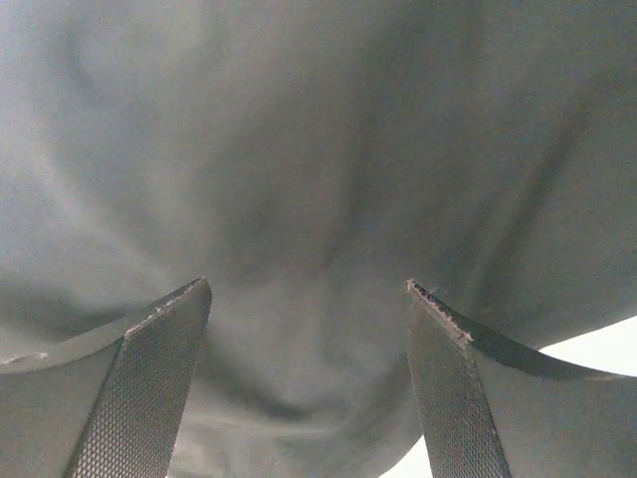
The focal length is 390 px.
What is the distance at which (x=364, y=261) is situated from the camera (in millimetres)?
203

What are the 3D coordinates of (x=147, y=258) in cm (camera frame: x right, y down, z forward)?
(-8.9, 0.8, 20.3)

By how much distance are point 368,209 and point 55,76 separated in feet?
0.51

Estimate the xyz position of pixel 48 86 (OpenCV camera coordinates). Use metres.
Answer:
(-0.123, -0.071, 0.176)

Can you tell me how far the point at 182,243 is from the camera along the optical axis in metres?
0.20

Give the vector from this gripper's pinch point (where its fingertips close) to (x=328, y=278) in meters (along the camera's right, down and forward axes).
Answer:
(0.012, 0.002, 0.057)

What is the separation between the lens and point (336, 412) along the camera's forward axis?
0.24 meters

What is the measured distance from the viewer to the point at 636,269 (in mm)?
205

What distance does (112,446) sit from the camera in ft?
0.27

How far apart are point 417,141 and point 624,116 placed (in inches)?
3.78

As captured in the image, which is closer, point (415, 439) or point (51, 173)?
point (51, 173)

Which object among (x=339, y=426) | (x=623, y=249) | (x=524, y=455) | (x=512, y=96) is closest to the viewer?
(x=524, y=455)

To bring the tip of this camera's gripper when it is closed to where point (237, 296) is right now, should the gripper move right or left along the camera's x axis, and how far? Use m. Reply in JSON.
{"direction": "left", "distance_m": 0.037}

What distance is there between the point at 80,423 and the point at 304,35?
0.529 feet

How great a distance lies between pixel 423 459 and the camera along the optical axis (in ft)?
0.82

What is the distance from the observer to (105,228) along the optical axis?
0.20 meters

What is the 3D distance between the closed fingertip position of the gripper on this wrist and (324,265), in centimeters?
5.6

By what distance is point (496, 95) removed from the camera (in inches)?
6.92

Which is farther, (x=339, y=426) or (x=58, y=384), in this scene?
(x=339, y=426)

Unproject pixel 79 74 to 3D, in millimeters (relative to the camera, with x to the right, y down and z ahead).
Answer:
(-108, -76, 174)

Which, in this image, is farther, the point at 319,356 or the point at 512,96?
the point at 319,356

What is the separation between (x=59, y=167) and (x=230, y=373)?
141mm

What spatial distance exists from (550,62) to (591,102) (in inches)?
1.08

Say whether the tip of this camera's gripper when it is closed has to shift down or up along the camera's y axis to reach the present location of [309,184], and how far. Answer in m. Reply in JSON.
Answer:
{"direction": "up", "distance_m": 0.045}

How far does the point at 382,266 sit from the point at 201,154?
10.6cm

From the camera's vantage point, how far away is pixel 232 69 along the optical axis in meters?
0.17

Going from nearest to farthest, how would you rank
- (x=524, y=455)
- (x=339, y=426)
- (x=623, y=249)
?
(x=524, y=455)
(x=623, y=249)
(x=339, y=426)
